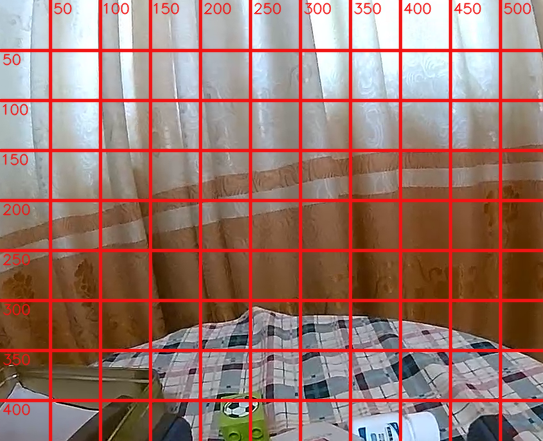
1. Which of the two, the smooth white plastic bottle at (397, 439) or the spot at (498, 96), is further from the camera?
spot at (498, 96)
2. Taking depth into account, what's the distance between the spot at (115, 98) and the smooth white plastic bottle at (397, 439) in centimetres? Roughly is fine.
62
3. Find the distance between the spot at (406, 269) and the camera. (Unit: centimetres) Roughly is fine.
65
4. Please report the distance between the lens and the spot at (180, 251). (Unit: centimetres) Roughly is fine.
63
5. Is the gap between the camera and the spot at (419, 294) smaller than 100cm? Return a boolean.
True
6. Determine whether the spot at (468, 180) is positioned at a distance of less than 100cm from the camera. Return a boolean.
True
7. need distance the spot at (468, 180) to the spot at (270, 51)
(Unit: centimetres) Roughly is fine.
40
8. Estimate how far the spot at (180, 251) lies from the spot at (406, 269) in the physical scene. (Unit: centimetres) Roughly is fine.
38
